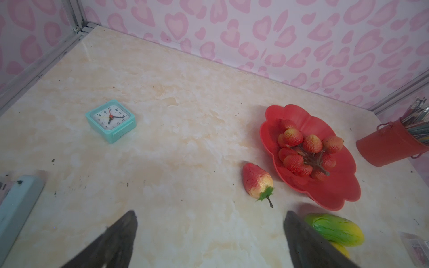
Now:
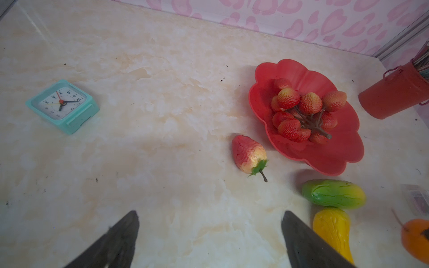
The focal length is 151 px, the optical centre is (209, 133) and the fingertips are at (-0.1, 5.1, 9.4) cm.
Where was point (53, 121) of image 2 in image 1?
[104, 131]
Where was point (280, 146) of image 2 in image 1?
[285, 177]
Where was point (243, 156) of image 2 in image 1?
[253, 182]
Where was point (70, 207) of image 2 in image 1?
[103, 205]
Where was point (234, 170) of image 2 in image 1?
[243, 193]
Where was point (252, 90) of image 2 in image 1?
[262, 126]
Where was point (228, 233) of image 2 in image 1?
[235, 251]
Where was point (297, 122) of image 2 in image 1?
[301, 158]
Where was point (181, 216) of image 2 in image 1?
[195, 229]
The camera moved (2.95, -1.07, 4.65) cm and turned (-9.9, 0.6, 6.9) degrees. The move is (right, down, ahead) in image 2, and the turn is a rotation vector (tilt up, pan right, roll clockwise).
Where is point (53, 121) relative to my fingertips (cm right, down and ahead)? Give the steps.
In image 1: (104, 131)
Lens distortion: small
With the camera's turn undone = (104, 131) rotated by (9.9, -0.6, -6.9) degrees = (100, 118)
Shift in x = 100 - 53 = 47 px
Pixels from centre = 100 - 209 = -109 px
Depth = (focal length × move right - pixels from centre × move ahead) / shift = (151 × 2.95 - (-109) × 4.65) / 47 = (445.45 - (-506.85)) / 47 = 952.3 / 47 = 20.3 cm
Right of the camera = (x - centre x) × depth / focal length = (53 - 209) × 20.3 / 151 = -21.0 cm
Down from the camera = (y - centre y) × depth / focal length = (121 - 133) × 20.3 / 151 = -1.6 cm
From the fingertips = (right, down, depth) - fingertips = (-21.0, -1.6, 20.3) - (-0.1, 5.1, 9.4) = (-20.9, -6.7, 10.9) cm
Would the fingertips close on that exact spot? no
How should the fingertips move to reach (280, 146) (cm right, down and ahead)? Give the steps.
In image 1: (285, 177)
Lens distortion: small
With the camera's turn undone = (285, 177) rotated by (9.9, -0.6, -6.9) degrees = (284, 141)
Shift in y = 141 - 146 = -5 px, too small to triangulate
Depth ≈ 28.2 cm
Right of the camera ≈ 13.3 cm
Down from the camera ≈ 2.2 cm
From the fingertips = (right, down, depth) - fingertips = (13.3, 2.2, 28.2) - (-0.1, 5.1, 9.4) = (13.4, -2.9, 18.8) cm
Would the fingertips close on that exact spot? no
